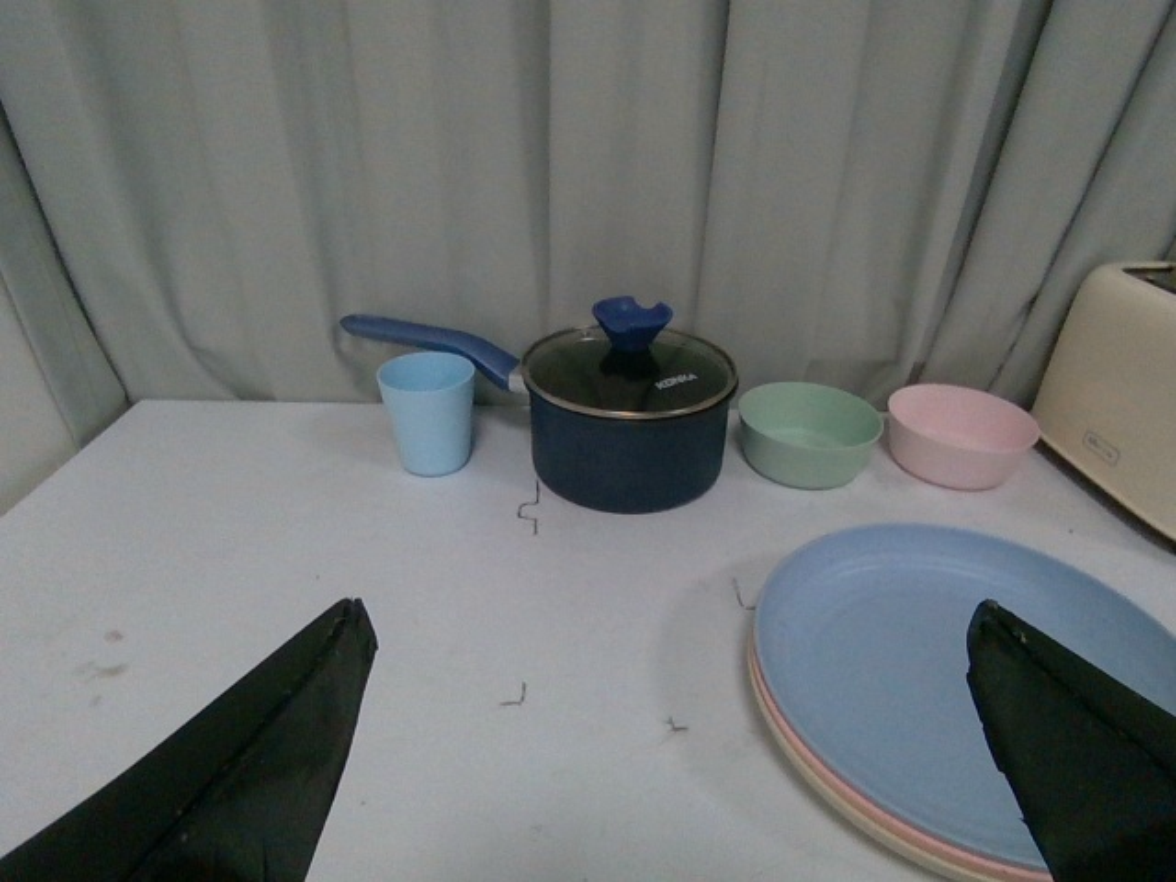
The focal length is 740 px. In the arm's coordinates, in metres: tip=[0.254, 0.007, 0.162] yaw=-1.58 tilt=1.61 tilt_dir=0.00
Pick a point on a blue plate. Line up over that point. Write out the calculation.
Blue plate: at (864, 614)
Where the gripper would land: below the image
Offset right in the image: about 0.170 m
Offset up in the image: about 0.272 m
Image right, in the arm's axes = (cos(yaw), sin(yaw)) = (cos(-1.58), sin(-1.58)) = (-0.009, -1.000)
Image up, in the arm's axes = (-sin(yaw), cos(yaw)) = (1.000, -0.009)
Move = offset right * image right + offset up * image up = 0.170 * (-0.009, -1.000) + 0.272 * (1.000, -0.009) = (0.270, -0.172) m
New position = tip + move = (0.254, 0.007) + (0.270, -0.172) = (0.524, -0.165) m
Distance to move = sqrt(0.270^2 + (-0.172)^2) = 0.320 m
Lined up before moving (within 0.02 m)? 0.320 >= 0.02, so no
